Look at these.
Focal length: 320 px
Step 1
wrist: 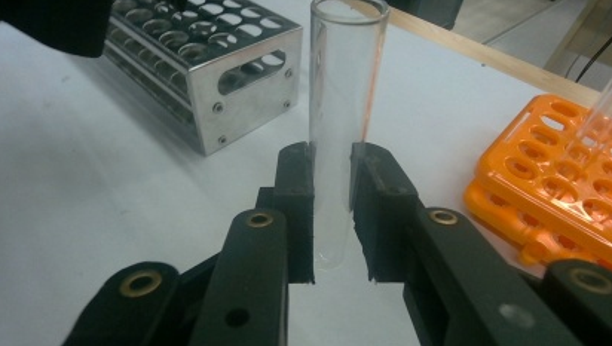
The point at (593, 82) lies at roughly 125.5 centimeters from the camera.
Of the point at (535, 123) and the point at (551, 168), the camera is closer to the point at (551, 168).
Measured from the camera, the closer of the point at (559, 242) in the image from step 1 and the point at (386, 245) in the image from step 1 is the point at (386, 245) in the image from step 1.
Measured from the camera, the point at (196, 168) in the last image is 24.1 centimeters away.
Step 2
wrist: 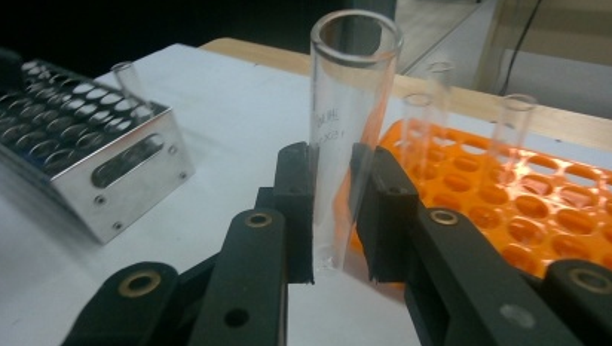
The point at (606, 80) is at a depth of 166.4 centimeters.
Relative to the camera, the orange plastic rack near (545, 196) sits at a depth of 20.3 centimeters.
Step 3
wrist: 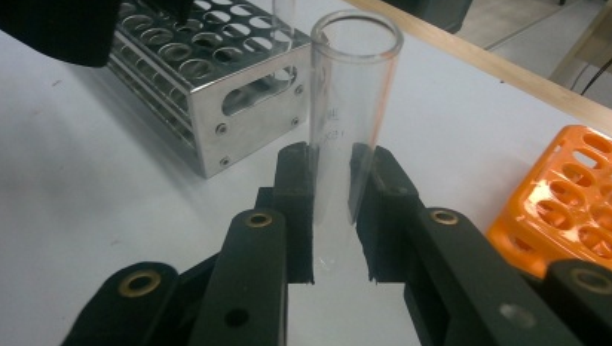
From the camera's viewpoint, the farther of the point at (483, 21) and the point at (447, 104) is the point at (483, 21).
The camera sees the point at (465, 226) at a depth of 7.1 centimeters.
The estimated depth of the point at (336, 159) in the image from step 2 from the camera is 7.2 centimeters.
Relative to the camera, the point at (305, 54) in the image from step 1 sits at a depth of 36.7 centimeters.
